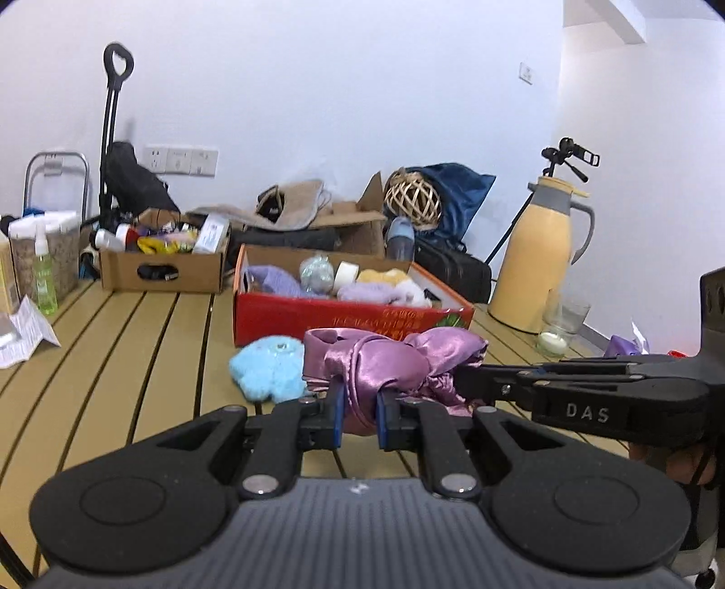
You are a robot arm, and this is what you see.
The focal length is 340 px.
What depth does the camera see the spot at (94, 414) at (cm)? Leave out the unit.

22.6

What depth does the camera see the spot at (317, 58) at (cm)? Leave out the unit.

90.6

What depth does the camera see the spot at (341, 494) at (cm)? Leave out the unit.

5.8

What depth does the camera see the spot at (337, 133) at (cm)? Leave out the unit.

103.8

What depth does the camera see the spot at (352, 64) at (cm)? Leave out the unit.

94.9

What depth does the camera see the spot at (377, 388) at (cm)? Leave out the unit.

14.6

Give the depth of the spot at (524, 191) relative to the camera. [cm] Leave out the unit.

136.6

